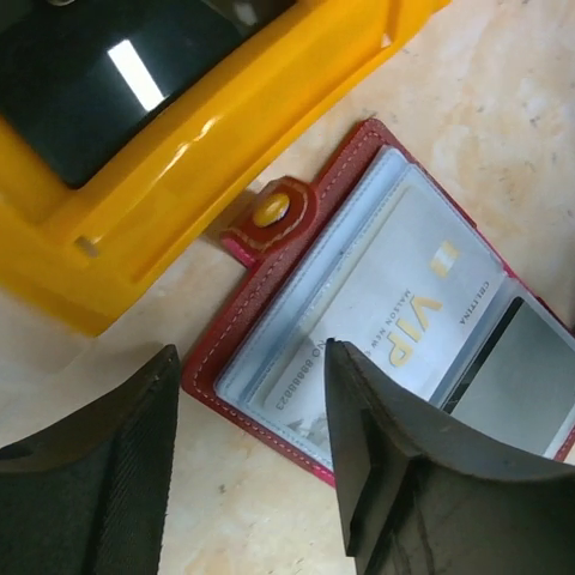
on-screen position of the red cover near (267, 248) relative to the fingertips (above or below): above
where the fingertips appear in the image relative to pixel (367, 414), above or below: above
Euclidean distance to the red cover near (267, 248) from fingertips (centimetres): 3.1
